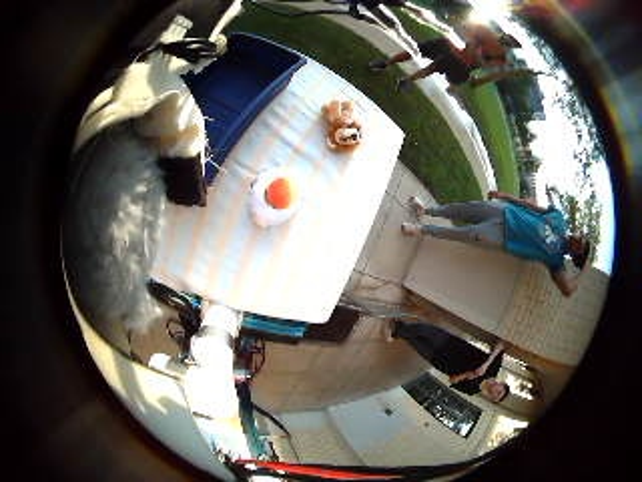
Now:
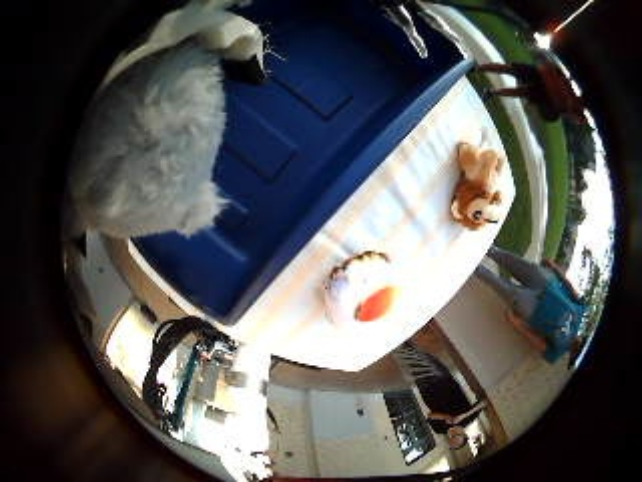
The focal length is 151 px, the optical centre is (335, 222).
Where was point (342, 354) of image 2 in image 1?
[295, 291]
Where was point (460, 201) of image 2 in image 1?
[330, 136]
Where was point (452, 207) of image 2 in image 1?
[327, 142]
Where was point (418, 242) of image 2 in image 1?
[311, 167]
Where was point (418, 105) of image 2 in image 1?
[265, 92]
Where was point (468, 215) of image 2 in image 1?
[337, 142]
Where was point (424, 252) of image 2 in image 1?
[319, 174]
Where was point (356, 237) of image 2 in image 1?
[266, 169]
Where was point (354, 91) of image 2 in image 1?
[253, 99]
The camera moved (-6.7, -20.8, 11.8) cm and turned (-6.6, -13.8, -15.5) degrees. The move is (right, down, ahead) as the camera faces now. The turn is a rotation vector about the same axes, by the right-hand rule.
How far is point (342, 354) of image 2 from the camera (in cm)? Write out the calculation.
In image 1: (295, 291)
Lens distortion: too large to triangulate
Depth by eye ~ 29.6 cm
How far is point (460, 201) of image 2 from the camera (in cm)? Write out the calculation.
In image 1: (330, 136)
Lens distortion: too large to triangulate
Depth by eye ~ 19.2 cm
